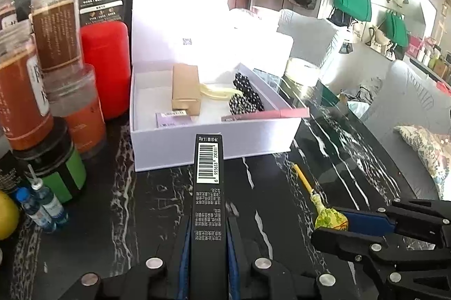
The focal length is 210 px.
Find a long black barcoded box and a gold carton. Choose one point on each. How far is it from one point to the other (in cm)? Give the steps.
Long black barcoded box: at (209, 196), depth: about 11.6 cm
Gold carton: at (186, 89), depth: about 31.8 cm
Difference across the image: about 14.2 cm
Depth difference = 31.8 - 11.6 = 20.2 cm
Total distance = sqrt(difference across the image^2 + depth difference^2) = sqrt(14.2^2 + 20.2^2) = 24.7 cm
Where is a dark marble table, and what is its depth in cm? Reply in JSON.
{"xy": [144, 210], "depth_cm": 21.7}
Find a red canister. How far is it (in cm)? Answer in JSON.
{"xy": [106, 69], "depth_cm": 25.7}
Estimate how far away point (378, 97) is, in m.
0.49
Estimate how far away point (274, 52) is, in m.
0.49
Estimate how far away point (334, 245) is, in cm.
11.7
